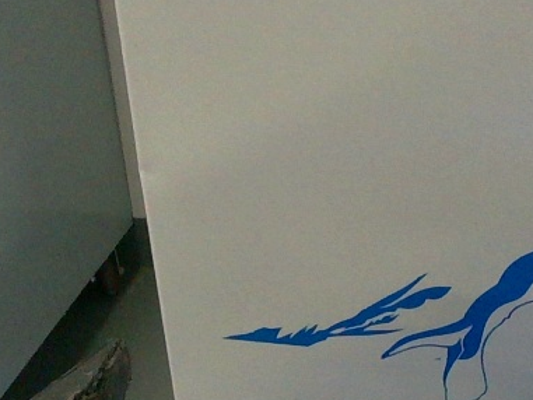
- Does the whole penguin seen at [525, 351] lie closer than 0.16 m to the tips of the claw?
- Nope.
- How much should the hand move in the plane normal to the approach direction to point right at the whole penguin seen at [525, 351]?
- Right: 0.103 m / down: 0.114 m.
